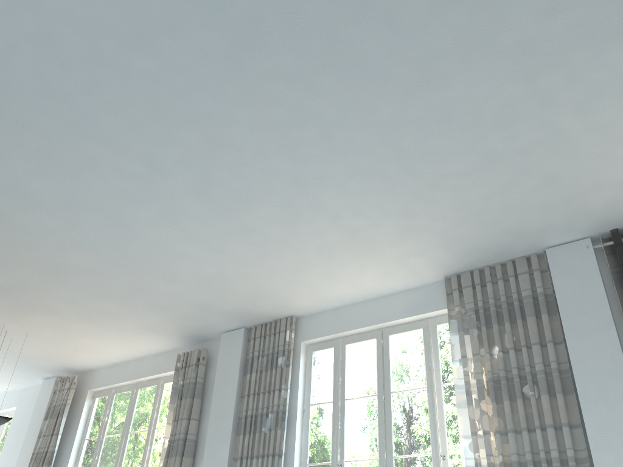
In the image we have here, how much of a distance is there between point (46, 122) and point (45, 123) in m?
0.01

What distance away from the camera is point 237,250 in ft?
17.0

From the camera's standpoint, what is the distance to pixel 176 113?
12.1ft

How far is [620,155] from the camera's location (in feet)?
12.6

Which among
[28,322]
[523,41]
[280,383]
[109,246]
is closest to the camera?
[523,41]

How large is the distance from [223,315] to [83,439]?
3319 millimetres

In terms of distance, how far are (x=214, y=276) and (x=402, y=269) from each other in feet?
6.34

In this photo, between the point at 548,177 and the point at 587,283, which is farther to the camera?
the point at 587,283

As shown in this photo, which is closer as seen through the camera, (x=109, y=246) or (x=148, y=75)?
(x=148, y=75)

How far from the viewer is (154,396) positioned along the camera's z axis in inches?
290

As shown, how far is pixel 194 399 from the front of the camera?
6493mm

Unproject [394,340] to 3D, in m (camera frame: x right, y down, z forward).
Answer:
(0.86, 1.04, 5.60)

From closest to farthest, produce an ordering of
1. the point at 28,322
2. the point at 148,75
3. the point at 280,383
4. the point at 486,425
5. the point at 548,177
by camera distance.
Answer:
the point at 148,75
the point at 548,177
the point at 486,425
the point at 280,383
the point at 28,322

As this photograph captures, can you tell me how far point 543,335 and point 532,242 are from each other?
0.83 metres

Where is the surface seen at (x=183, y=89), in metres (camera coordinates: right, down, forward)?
(-0.83, -0.98, 3.51)

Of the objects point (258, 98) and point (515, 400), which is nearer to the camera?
point (258, 98)

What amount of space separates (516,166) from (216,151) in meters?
2.22

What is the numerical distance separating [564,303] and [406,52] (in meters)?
2.65

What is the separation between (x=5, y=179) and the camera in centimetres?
440

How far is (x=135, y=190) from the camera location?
444 cm

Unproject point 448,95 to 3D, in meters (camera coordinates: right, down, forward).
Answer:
(0.87, -0.93, 3.45)

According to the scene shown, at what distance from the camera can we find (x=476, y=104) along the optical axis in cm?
351

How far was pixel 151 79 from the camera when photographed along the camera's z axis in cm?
346
